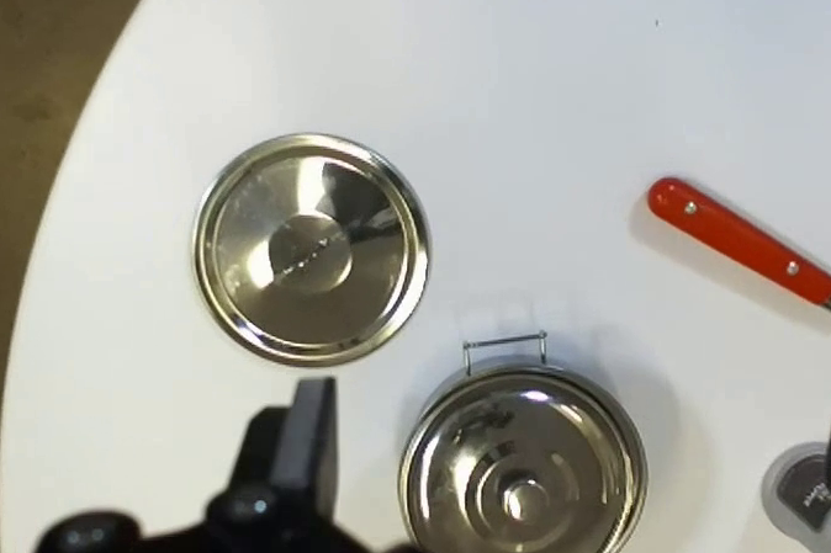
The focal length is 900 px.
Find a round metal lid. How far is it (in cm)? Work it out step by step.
Location: (522, 480)
Endpoints: (426, 412), (621, 542)
Apparent size = √((621 − 426)² + (542 − 412)²) = 234 px
Physical size ≈ 9.2 cm
Distance from the camera = focal length × physical size ÷ apparent size = 900 × 9.2 ÷ 234 = 35.4 cm
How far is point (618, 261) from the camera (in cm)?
38.5
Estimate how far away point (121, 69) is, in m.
0.375
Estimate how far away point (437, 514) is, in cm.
37.0
